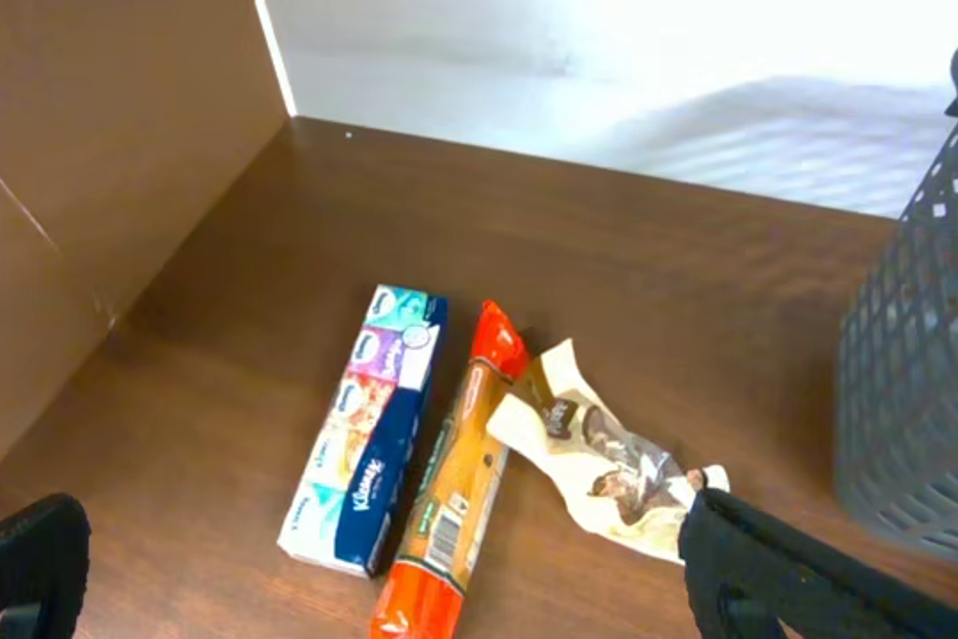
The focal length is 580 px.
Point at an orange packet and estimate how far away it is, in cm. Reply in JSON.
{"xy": [426, 586], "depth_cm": 41.1}
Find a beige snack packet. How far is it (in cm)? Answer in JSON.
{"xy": [627, 489], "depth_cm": 46.0}
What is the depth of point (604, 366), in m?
0.568
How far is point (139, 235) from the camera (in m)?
0.672
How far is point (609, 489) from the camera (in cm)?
45.8
